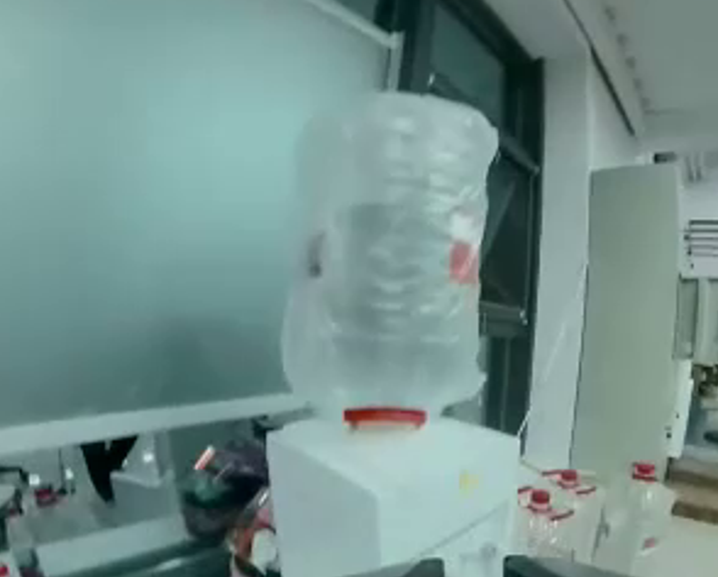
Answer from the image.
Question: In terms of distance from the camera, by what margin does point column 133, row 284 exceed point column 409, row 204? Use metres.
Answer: ~0.316m

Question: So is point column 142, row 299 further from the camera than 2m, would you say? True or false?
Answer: false

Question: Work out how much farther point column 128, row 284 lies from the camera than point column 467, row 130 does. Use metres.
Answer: ~0.281m

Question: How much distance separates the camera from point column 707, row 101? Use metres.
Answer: ~1.844m

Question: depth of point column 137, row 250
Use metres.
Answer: ~0.777m

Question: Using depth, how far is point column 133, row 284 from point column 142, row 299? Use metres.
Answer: ~0.036m

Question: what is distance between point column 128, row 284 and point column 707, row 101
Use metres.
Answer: ~3.300m

